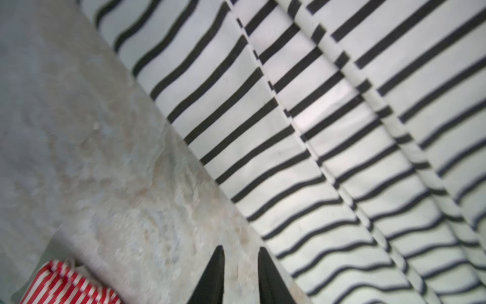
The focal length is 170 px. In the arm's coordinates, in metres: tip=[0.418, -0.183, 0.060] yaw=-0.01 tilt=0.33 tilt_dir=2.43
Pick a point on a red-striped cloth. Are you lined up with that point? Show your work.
Red-striped cloth: pixel (58, 285)
Where the gripper would land: (252, 208)
Offset right in the picture ≈ -0.199 m
Offset up in the picture ≈ -0.096 m
Picture right, in the arm's axes = (cos(yaw), sin(yaw)) = (cos(-0.01), sin(-0.01)) = (1.000, -0.010)
Picture up, in the arm's axes = (-sin(yaw), cos(yaw)) = (0.010, 1.000)
Move = offset right · picture right + offset up · picture up = -0.199 · (1.000, -0.010) + (-0.096) · (0.010, 1.000) = (-0.200, -0.094) m
Target = tip + move = (0.418, -0.183) + (-0.200, -0.094) = (0.218, -0.277) m
Length of the move = √((-0.200)² + (-0.094)²) = 0.221 m
Lined up (within 0.02 m)? 0.221 ≥ 0.02, so no
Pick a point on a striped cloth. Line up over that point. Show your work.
Striped cloth: pixel (323, 101)
Where the gripper would land: (252, 208)
Offset right in the picture ≈ 0.043 m
Offset up in the picture ≈ 0.076 m
Picture right, in the arm's axes = (cos(yaw), sin(yaw)) = (cos(-0.01), sin(-0.01)) = (1.000, -0.010)
Picture up, in the arm's axes = (-sin(yaw), cos(yaw)) = (0.010, 1.000)
Move = offset right · picture right + offset up · picture up = 0.043 · (1.000, -0.010) + 0.076 · (0.010, 1.000) = (0.044, 0.076) m
Target = tip + move = (0.418, -0.183) + (0.044, 0.076) = (0.462, -0.107) m
Length of the move = √(0.044² + 0.076²) = 0.088 m
Lined up already (within 0.02 m)? 0.088 ≥ 0.02, so no
